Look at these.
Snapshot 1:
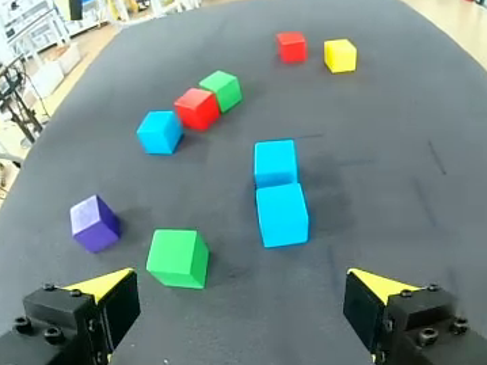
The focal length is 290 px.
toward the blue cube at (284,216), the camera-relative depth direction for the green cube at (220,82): closer
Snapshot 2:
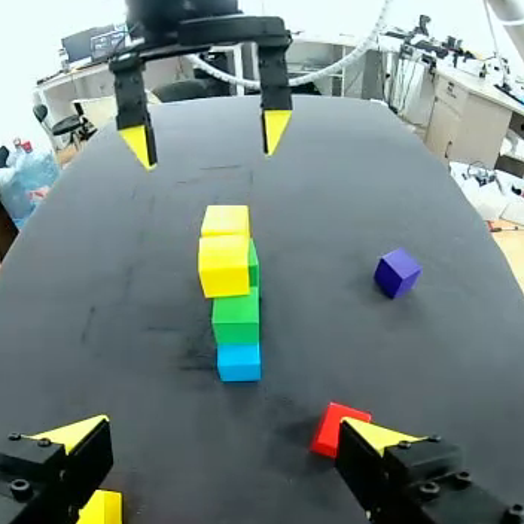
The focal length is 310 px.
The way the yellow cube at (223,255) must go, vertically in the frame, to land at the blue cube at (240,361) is down.
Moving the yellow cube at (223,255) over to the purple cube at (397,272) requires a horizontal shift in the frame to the right.
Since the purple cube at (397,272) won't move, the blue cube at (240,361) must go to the right in the image to meet it.
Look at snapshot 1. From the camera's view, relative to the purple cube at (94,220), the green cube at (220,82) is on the right.
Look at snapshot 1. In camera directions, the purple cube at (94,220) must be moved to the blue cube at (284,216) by 5.4 in right, 0.4 in up and 0.7 in back.
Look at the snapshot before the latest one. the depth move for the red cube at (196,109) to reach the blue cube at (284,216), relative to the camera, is closer
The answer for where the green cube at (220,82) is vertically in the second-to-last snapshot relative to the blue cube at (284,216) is up.
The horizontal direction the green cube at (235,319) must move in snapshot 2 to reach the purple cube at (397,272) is right.
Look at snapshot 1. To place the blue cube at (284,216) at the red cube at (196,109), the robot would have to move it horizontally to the left in the image.
